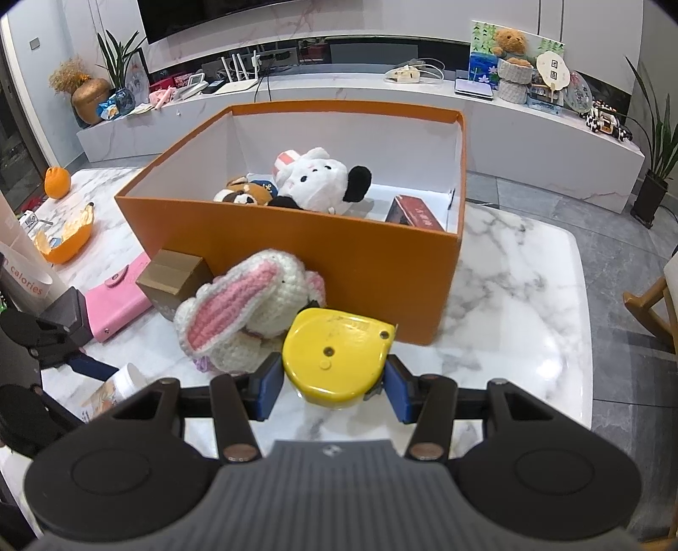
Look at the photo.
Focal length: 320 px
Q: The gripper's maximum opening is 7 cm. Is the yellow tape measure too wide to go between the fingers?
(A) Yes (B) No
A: (B) No
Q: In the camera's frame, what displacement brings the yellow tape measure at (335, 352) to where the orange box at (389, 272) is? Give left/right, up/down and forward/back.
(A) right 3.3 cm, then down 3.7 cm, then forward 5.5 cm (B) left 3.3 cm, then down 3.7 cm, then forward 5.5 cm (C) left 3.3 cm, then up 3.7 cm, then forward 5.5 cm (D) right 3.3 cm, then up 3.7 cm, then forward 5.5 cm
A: (D) right 3.3 cm, then up 3.7 cm, then forward 5.5 cm
